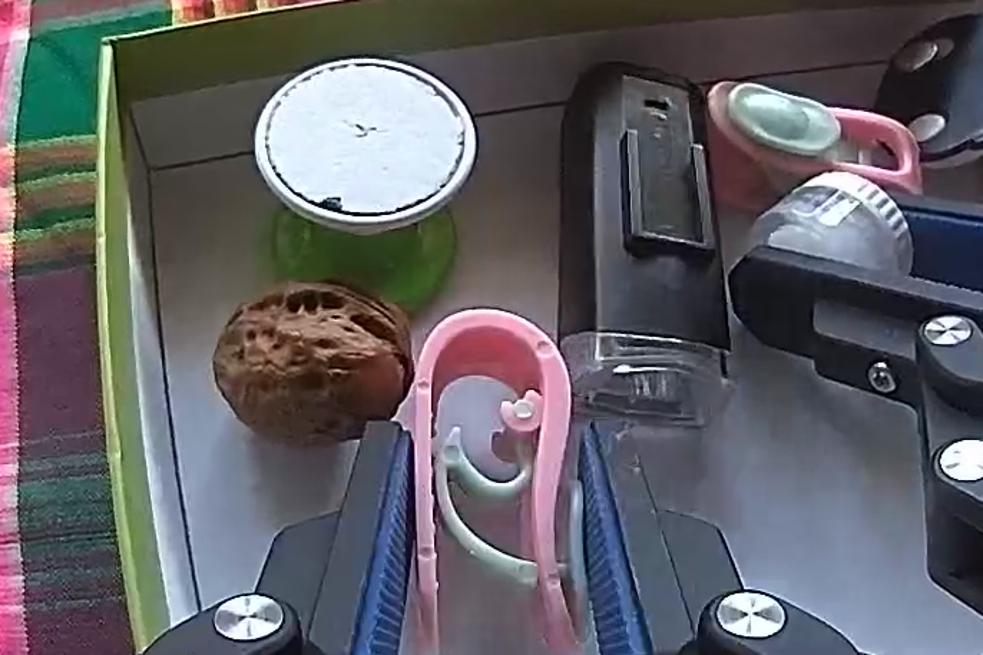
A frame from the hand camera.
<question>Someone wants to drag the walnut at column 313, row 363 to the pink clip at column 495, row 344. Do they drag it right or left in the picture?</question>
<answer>right</answer>
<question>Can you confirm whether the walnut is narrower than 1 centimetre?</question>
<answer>No</answer>
